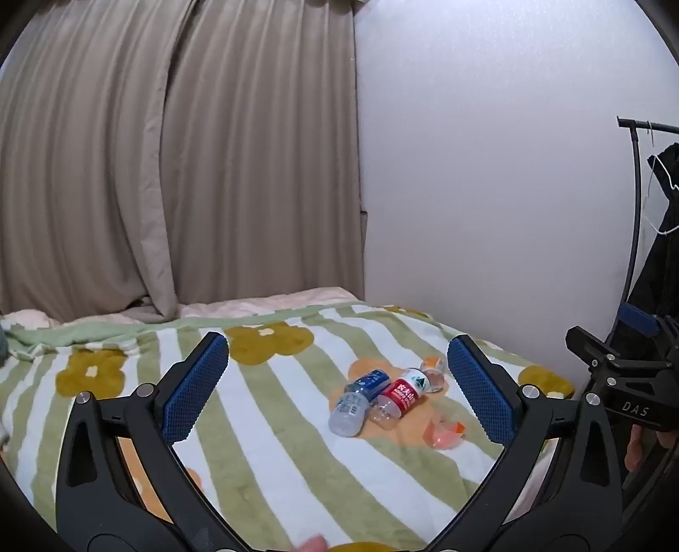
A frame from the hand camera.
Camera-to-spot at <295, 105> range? 1.119 metres
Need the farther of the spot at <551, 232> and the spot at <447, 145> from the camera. the spot at <447, 145>
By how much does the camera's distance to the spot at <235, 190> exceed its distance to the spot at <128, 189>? 0.389 metres
